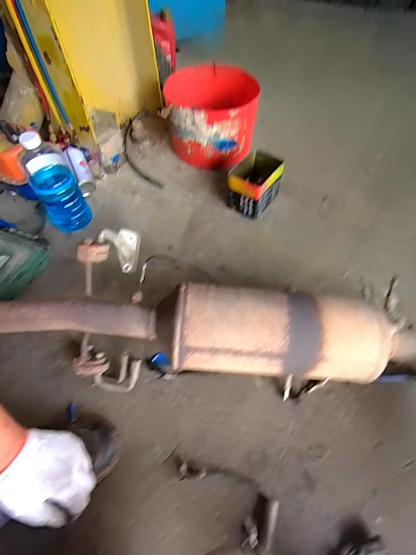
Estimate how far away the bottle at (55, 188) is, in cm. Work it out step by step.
Edges: (26, 131), (79, 230)
Real size ≈ 26.8 cm
Size in the image = √((79 − 26)² + (230 − 131)²) = 112 px
Focal length ≈ 310 px
Depth = focal length × real size ÷ size in the image = 310 × 26.8 ÷ 112 = 74.2 cm
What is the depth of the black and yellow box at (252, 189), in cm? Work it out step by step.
Edges: (256, 150), (256, 219)
Real size ≈ 18.6 cm
Size in the image = 219 − 150 = 69 px
Depth = focal length × real size ÷ size in the image = 310 × 18.6 ÷ 69 = 83.6 cm
